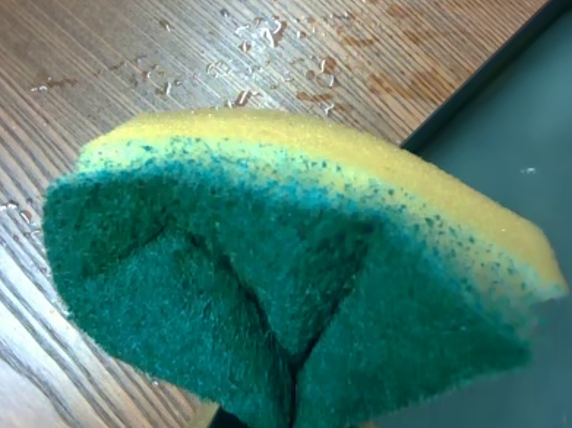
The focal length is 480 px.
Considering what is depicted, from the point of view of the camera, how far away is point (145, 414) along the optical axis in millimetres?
245

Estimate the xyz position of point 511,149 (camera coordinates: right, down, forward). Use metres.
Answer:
(0.110, -0.031, 0.231)

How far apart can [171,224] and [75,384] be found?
0.224 meters

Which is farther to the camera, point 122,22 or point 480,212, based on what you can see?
point 122,22

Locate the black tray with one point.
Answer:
(460, 102)

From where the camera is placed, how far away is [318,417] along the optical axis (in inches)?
2.74

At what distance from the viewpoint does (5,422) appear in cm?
25.3

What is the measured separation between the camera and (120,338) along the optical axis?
0.250 feet

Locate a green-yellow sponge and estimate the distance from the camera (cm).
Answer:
[286, 269], 6.7 cm

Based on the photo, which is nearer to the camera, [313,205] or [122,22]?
[313,205]

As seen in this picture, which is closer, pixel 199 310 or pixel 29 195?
pixel 199 310

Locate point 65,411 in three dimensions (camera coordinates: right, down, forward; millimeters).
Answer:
(-118, 106, 249)

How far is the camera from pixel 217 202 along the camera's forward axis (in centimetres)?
6.4

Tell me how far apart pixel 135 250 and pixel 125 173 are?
13mm

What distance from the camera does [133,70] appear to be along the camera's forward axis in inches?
10.00

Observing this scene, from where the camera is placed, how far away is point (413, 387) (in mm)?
65

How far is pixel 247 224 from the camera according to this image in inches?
2.55

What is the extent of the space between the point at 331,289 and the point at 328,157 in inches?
0.74
